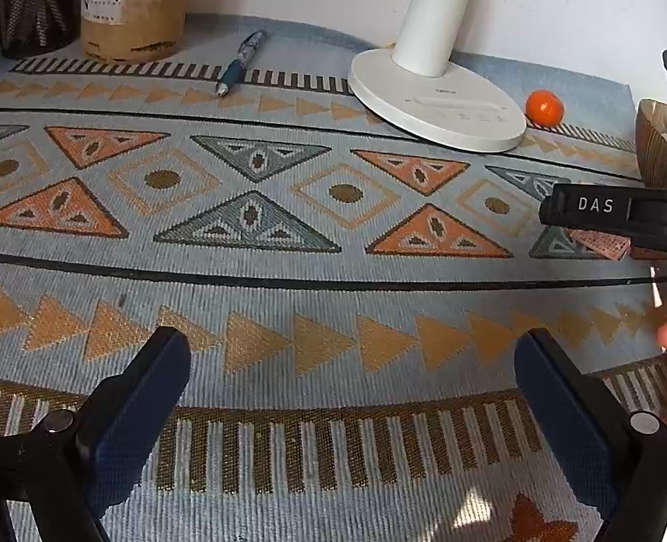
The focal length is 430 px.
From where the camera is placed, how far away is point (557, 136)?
1.197 feet

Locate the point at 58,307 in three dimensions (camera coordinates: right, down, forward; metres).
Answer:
(-0.112, 0.019, 0.151)

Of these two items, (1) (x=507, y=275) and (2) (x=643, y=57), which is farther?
(2) (x=643, y=57)

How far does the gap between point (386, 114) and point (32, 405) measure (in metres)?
0.277

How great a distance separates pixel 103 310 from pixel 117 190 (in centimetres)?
7.4

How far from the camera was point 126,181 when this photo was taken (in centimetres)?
20.6

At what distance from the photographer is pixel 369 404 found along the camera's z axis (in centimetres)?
15.7

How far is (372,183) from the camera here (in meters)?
0.249

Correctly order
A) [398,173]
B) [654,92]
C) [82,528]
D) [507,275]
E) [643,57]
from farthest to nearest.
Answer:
1. [654,92]
2. [643,57]
3. [398,173]
4. [507,275]
5. [82,528]

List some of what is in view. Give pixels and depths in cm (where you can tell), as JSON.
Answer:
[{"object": "box", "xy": [599, 242]}, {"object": "blue pen", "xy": [241, 62], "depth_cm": 30.4}]

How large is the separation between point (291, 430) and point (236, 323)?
0.160 ft

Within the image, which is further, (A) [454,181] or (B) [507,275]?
(A) [454,181]

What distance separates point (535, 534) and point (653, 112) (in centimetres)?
39.9

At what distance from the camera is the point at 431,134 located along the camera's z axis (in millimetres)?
286

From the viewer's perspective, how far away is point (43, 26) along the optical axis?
10.62 inches

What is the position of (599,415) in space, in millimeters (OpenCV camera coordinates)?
(53, 31, 72)

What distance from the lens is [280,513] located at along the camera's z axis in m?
0.124

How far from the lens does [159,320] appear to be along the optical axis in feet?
0.528
